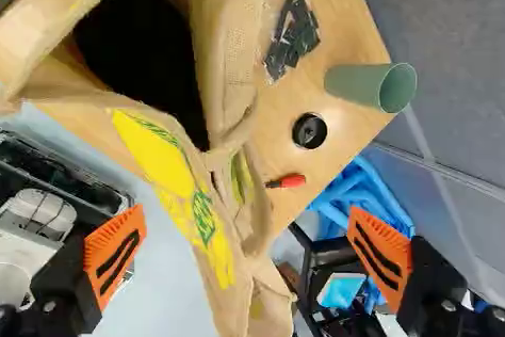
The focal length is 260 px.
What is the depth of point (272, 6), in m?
0.488
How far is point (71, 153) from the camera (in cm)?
103.8
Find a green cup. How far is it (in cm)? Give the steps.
Pixel: (356, 82)
Endpoints: (370, 64), (370, 107)
Size in pixels = 107 - 64 = 43 px
True size ~ 7.9 cm
Distance = focal length * true size / size in pixels = 260 * 7.9 / 43 = 47.8 cm
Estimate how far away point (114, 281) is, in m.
0.139
